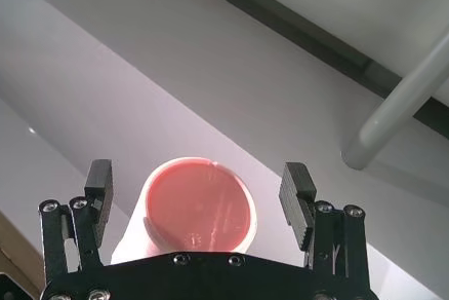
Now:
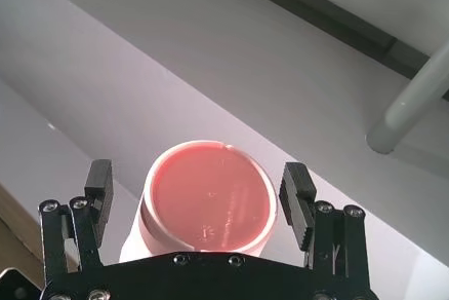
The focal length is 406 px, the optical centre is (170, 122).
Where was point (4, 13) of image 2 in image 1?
out of view
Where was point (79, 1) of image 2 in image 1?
[68, 11]
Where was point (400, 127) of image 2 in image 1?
[373, 145]
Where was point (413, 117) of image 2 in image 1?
[386, 136]
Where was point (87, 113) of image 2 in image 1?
[71, 121]
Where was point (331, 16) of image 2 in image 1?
[312, 36]
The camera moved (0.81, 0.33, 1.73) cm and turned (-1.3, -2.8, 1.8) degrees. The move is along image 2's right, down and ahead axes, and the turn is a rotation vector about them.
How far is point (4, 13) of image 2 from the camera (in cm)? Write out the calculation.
Same point in image 1: out of view, so can't triangulate
Depth ~ 103.8 cm
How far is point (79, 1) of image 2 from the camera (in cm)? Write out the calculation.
Same point in image 1: (68, 11)
Lens distortion: small
With the camera's turn undone = (68, 11) rotated by (1.3, 2.8, -1.8) degrees = (85, 5)
Parallax in x = 85 - 79 = 6 px, too small to triangulate
Depth ~ 81.3 cm
